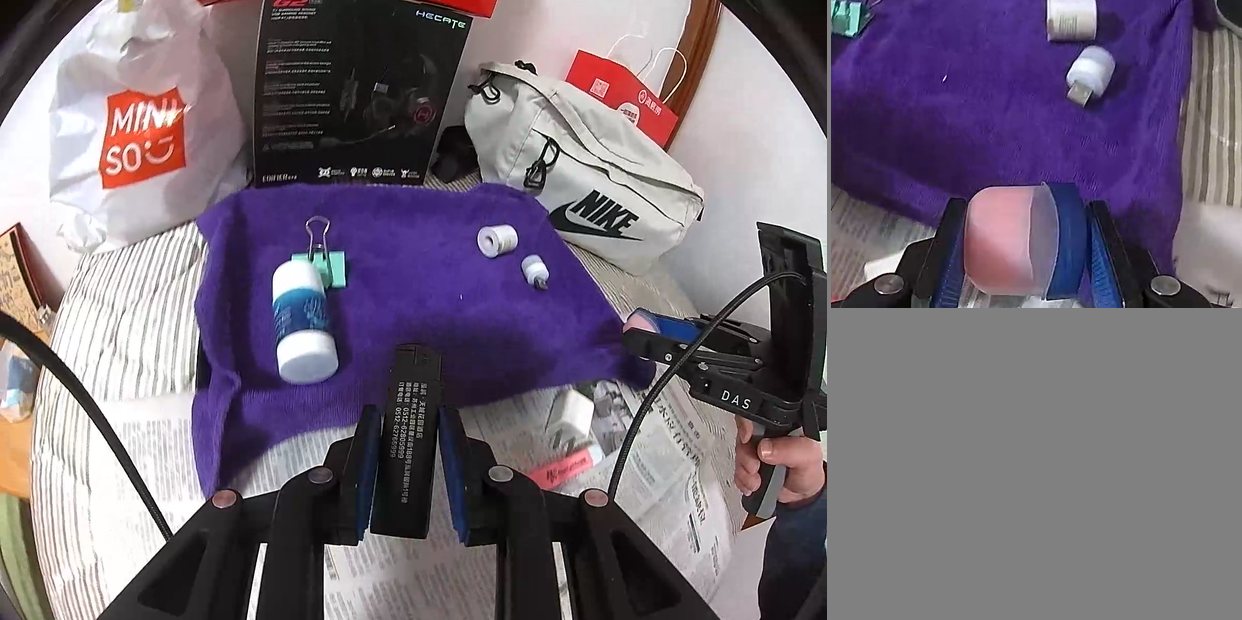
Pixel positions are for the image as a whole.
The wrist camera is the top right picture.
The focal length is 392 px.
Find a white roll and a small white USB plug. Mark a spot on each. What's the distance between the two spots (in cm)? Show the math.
White roll: pixel (1071, 16), depth ≈ 24.0 cm
Small white USB plug: pixel (1089, 75), depth ≈ 21.4 cm
Offset in the image plane ≈ 4.0 cm
Depth offset = 24.0 - 21.4 = 2.6 cm
Distance = √(offset in the image plane² + depth offset²) = √(4.0² + 2.6²) = 4.8 cm
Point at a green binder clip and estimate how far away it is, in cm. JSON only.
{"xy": [840, 13], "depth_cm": 28.2}
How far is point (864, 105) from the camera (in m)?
0.239
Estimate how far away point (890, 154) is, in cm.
21.5
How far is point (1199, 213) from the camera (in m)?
0.180
